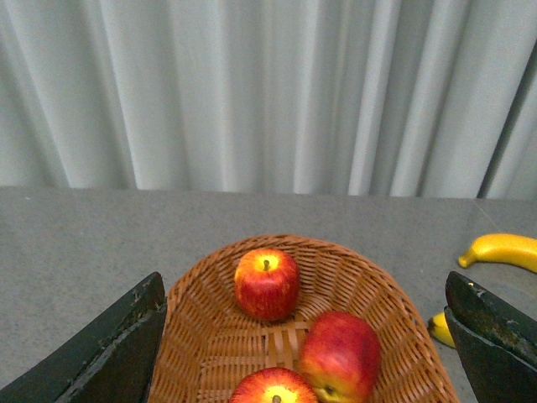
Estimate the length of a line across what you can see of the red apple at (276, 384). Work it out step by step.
Actual span ~ 5.1 cm
Edge pixels: (238, 384), (308, 384)
Span in pixels = 308 - 238 = 70 px
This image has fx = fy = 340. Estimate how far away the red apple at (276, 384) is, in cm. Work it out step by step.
Depth = focal length * actual span / span in pixels = 340 * 5.1 / 70 = 24.8 cm
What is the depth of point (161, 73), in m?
0.55
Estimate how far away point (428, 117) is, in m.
0.55
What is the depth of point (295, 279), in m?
0.34
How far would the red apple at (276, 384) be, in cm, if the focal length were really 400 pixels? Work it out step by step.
Depth = focal length * actual span / span in pixels = 400 * 5.1 / 70 = 29.1 cm
